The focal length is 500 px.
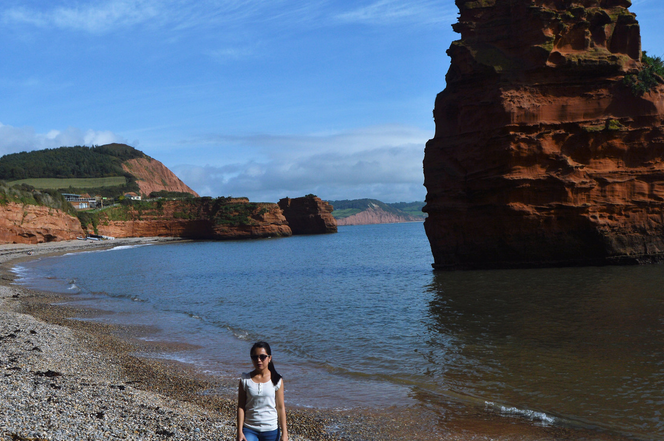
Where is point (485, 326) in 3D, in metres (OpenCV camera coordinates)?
(5.51, 3.85, 17.66)

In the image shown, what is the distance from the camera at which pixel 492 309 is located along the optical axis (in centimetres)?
2089

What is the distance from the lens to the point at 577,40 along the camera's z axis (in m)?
32.6

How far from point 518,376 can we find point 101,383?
9.91 m

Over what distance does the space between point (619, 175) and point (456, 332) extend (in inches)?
853

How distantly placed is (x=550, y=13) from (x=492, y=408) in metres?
29.3

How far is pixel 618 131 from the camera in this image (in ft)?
105

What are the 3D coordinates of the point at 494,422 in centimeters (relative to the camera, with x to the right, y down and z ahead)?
(313, 390, 935)

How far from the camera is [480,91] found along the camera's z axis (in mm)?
33524

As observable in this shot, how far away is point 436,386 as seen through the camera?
1160cm

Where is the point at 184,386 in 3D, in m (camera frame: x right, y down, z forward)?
(-3.54, 4.00, 11.67)

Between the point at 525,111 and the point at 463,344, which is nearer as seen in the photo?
the point at 463,344

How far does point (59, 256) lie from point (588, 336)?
6235 cm

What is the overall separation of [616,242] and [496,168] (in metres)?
8.85

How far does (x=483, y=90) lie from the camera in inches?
1315

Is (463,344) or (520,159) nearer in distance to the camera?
(463,344)

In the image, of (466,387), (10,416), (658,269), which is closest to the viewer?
(10,416)

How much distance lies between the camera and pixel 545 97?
106 feet

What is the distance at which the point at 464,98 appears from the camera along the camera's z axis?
3434 centimetres

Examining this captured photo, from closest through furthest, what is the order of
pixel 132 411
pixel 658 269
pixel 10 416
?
1. pixel 10 416
2. pixel 132 411
3. pixel 658 269

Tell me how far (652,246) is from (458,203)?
12.6 meters

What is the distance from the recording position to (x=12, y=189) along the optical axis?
233 ft

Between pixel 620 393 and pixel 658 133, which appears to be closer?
pixel 620 393
